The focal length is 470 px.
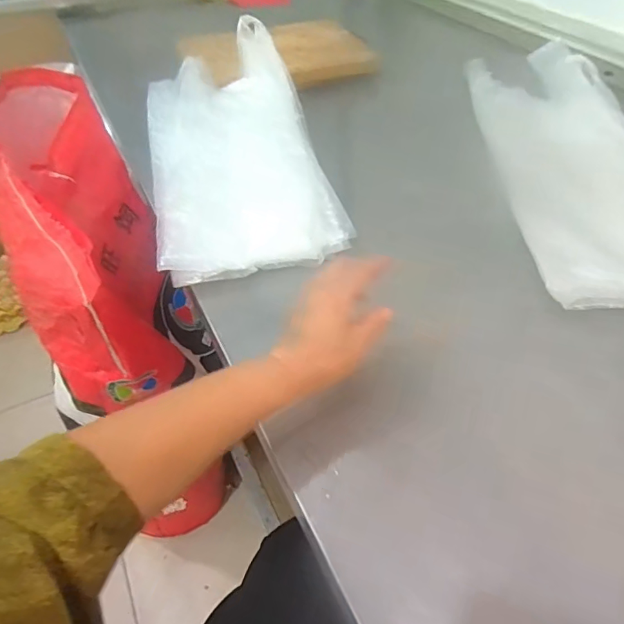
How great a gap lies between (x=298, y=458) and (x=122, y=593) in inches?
35.60

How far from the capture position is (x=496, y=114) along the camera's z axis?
2.758ft

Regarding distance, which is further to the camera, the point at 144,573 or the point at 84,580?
the point at 144,573

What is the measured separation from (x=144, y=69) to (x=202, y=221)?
4.006 ft

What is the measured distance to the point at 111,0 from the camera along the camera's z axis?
1.364 metres

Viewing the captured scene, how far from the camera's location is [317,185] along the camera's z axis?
649 mm

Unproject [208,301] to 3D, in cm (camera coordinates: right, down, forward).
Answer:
(-12.1, -1.2, 55.3)

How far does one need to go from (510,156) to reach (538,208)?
140mm

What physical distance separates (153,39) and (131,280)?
1.087 m

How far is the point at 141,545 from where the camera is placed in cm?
107.8

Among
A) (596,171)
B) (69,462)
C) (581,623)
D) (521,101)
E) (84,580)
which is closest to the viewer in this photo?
(84,580)

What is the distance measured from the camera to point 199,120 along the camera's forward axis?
2.544 feet

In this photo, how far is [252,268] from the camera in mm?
553

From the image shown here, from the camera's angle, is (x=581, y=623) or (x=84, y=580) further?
(x=581, y=623)

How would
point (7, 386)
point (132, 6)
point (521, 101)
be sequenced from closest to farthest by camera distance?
point (521, 101)
point (132, 6)
point (7, 386)

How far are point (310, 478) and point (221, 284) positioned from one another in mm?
254

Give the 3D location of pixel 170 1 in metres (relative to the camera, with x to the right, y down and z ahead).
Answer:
(-0.426, -0.932, 1.413)

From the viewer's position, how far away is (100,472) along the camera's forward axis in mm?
282

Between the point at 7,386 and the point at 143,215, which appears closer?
the point at 143,215

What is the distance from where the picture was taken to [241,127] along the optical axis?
0.752 metres

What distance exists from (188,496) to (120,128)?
117.6 centimetres

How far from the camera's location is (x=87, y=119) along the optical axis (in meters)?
0.714

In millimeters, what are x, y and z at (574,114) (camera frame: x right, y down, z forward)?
(451, -339, 811)
